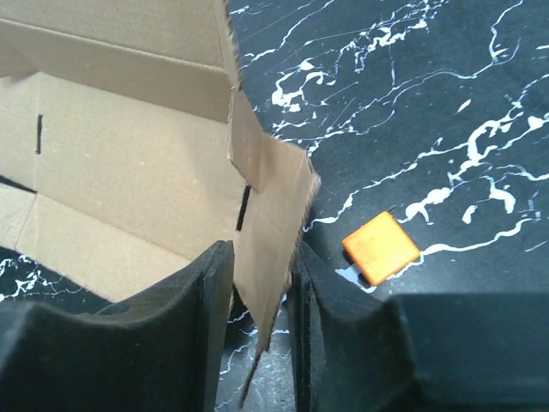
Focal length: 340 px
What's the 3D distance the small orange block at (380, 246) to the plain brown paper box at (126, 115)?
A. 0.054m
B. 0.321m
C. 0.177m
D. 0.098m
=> C
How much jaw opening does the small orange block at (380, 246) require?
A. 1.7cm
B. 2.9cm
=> B
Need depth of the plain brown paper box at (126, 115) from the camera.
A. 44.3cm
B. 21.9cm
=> B
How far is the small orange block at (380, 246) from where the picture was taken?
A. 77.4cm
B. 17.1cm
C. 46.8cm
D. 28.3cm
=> B
